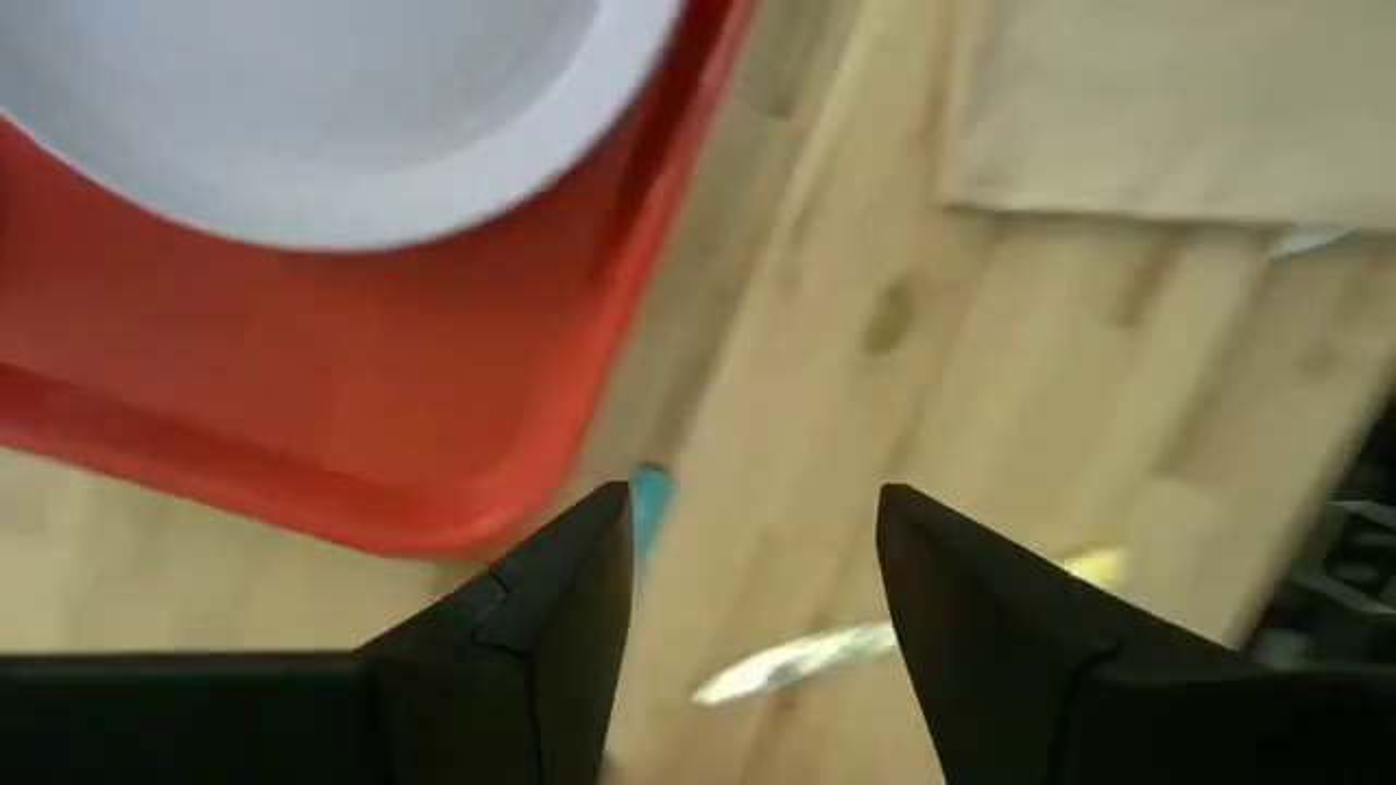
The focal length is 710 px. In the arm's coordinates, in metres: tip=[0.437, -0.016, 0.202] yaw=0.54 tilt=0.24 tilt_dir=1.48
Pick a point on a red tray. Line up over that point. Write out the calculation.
Red tray: pixel (345, 395)
Going straight down, the gripper lands at: (663, 375)
Error right in the picture ≈ -0.128 m
Error up in the picture ≈ -0.005 m
Picture right, in the arm's axes = (cos(yaw), sin(yaw)) = (cos(0.54), sin(0.54)) = (0.858, 0.514)
Picture up, in the arm's axes = (-sin(yaw), cos(yaw)) = (-0.514, 0.858)
Move = error right · picture right + error up · picture up = -0.128 · (0.858, 0.514) + (-0.005) · (-0.514, 0.858) = (-0.107, -0.070) m
Target = tip + move = (0.437, -0.016) + (-0.107, -0.070) = (0.330, -0.086) m
Length of the move = √((-0.107)² + (-0.070)²) = 0.128 m
Lined up before moving (within 0.02 m)? 0.128 ≥ 0.02, so no
